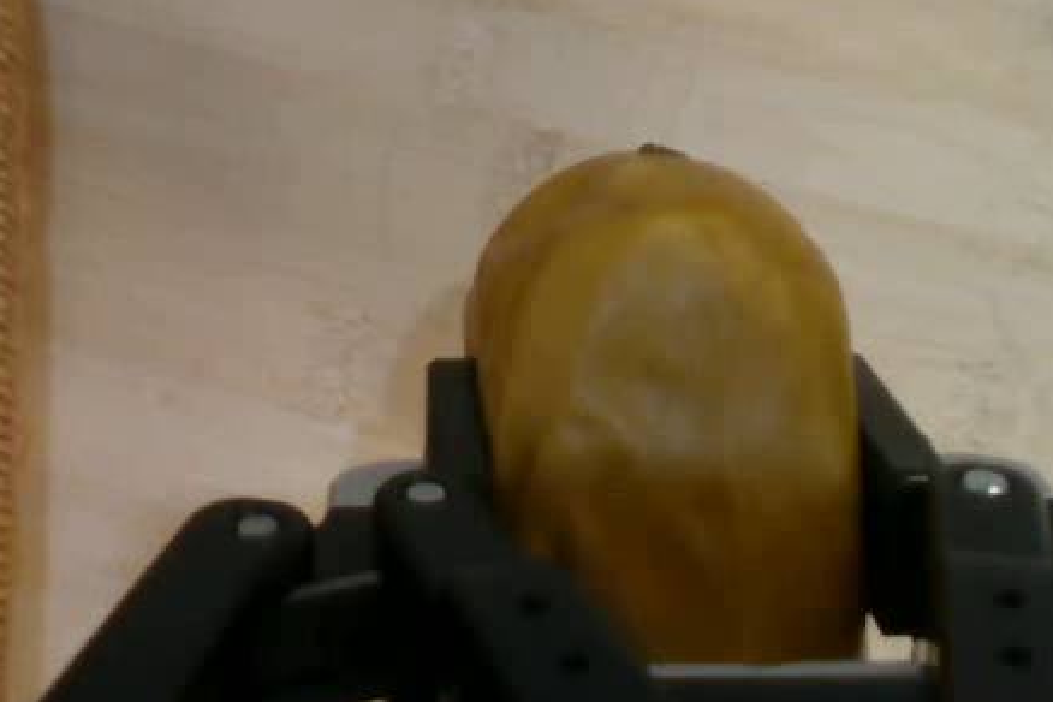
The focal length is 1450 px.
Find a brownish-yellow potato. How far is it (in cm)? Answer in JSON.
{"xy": [657, 323], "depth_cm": 15.2}
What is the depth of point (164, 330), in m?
0.302
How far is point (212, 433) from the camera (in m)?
0.296
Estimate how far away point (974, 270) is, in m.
0.283
